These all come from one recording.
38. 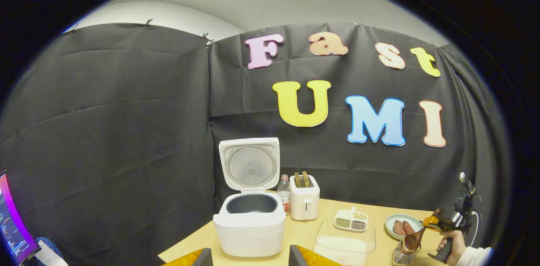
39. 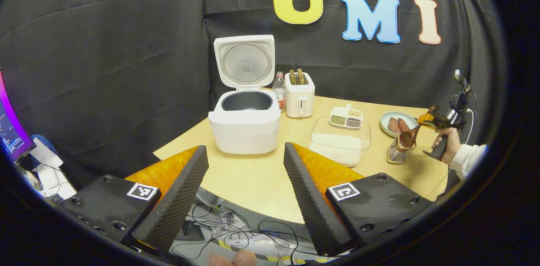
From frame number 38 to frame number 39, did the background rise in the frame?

Yes

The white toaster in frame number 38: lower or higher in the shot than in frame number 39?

Lower

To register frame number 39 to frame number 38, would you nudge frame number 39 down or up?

Down

